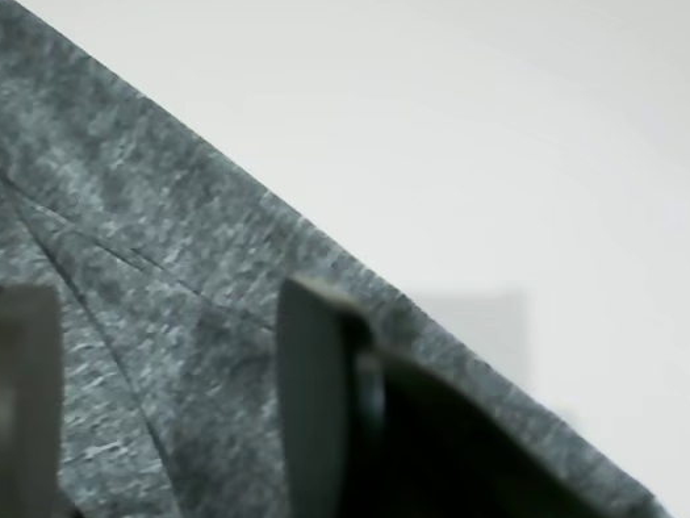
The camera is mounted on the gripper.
Work out how far the point at (400, 174) is from the camera's viewpoint. Measure in inches.

~10.4 inches.

Between the point at (593, 142) and the point at (618, 126), what's the distance (inches)?

~0.4 inches.

From the camera, how far is the point at (593, 142) (inches)?

~10.6 inches.

how far between the point at (394, 96) and the point at (400, 174)
Measure in inches.

~1.1 inches.

Range to the point at (394, 96) (inches)?

~10.7 inches.

Could you tell me how far apart the point at (141, 76) and the point at (542, 218) really are (inches)?

~5.9 inches.

